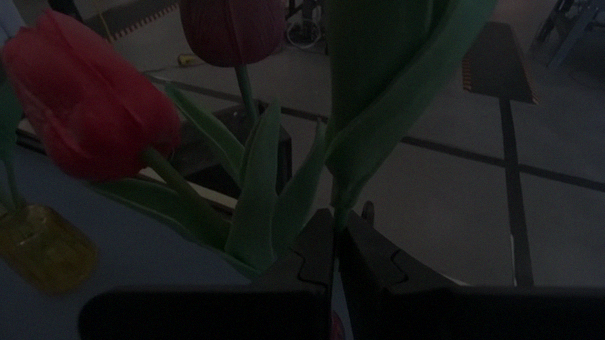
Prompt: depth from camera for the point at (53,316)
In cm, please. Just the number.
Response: 31.4

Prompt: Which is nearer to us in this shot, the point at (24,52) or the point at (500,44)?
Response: point at (24,52)

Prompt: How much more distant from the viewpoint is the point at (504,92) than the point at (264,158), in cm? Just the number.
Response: 207.1

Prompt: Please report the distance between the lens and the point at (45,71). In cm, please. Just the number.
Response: 7.2

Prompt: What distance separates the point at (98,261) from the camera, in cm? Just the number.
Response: 35.8

